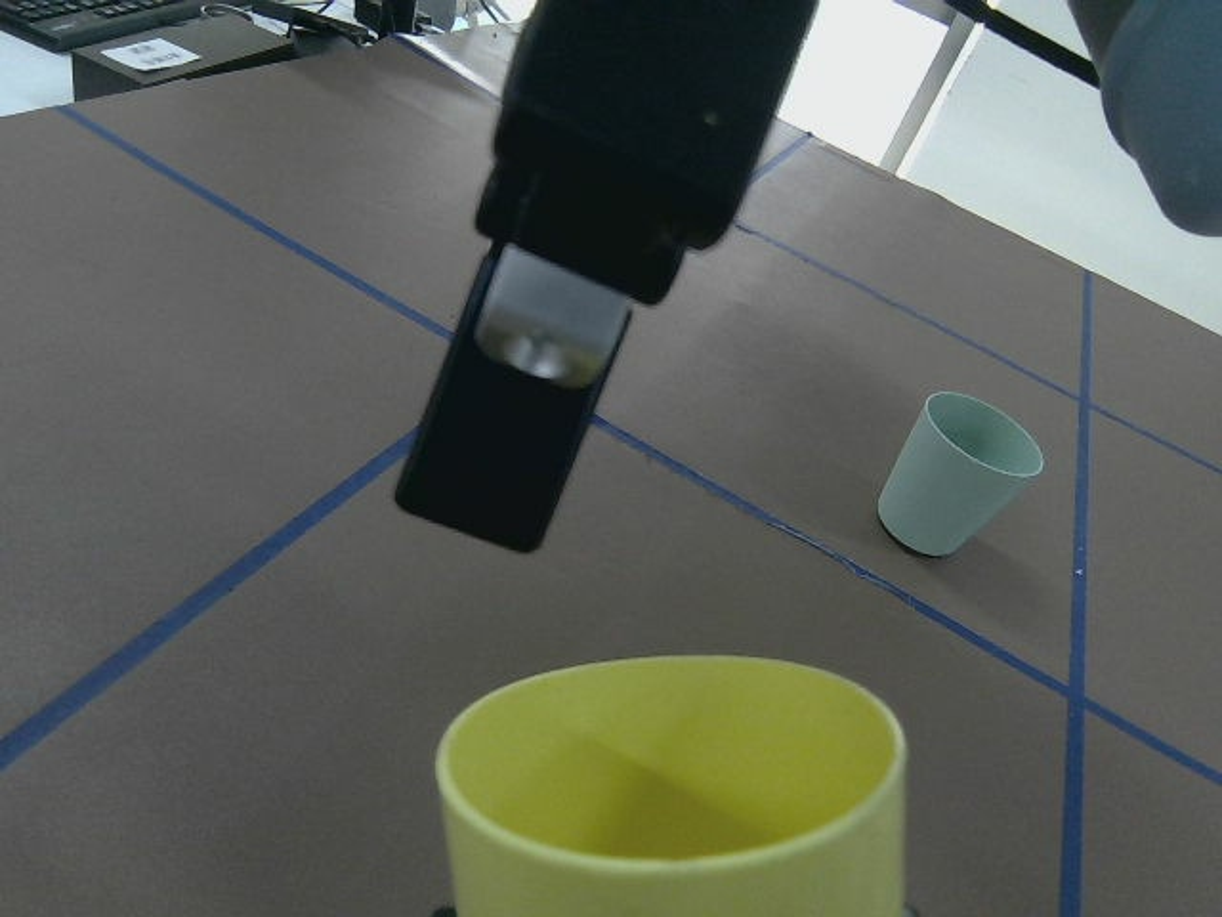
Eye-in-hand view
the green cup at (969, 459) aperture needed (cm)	6.9
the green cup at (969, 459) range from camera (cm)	51.8
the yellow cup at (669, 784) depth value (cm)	16.1
